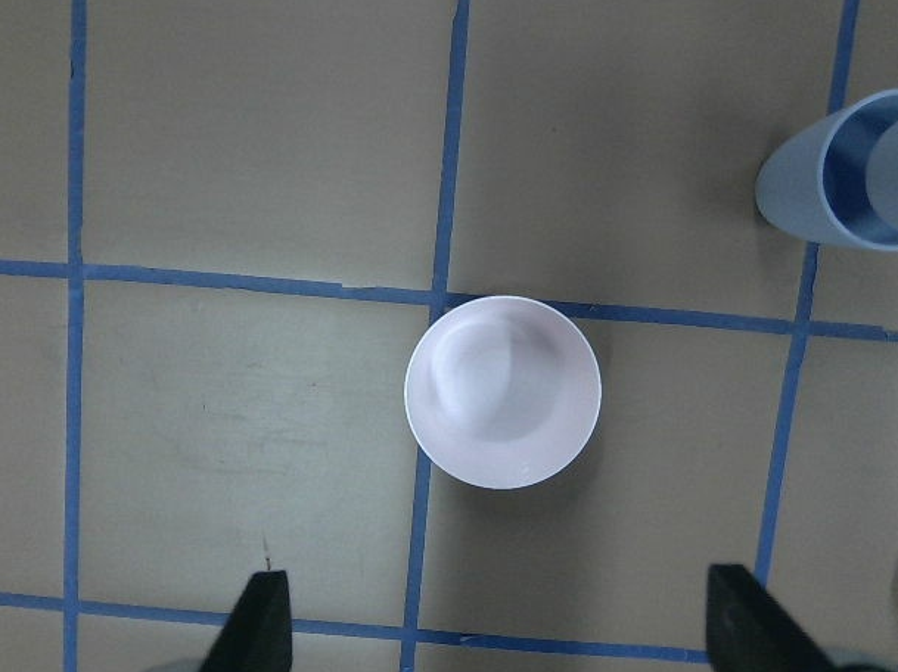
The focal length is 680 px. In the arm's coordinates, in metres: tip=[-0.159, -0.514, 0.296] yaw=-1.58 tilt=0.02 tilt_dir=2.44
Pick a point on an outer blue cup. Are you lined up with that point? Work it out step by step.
Outer blue cup: at (811, 193)
Where the gripper would land: (465, 369)
Error right in the image ≈ 0.174 m
Error up in the image ≈ 0.105 m
Image right, in the arm's axes = (cos(yaw), sin(yaw)) = (cos(-1.58), sin(-1.58)) = (-0.009, -1.000)
Image up, in the arm's axes = (-sin(yaw), cos(yaw)) = (1.000, -0.009)
Move = error right * image right + error up * image up = 0.174 * (-0.009, -1.000) + 0.105 * (1.000, -0.009) = (0.103, -0.175) m
New position = tip + move = (-0.159, -0.514) + (0.103, -0.175) = (-0.056, -0.689) m
Distance to move = sqrt(0.103^2 + (-0.175)^2) = 0.203 m
Lined up (within 0.02 m)? 0.203 >= 0.02, so no
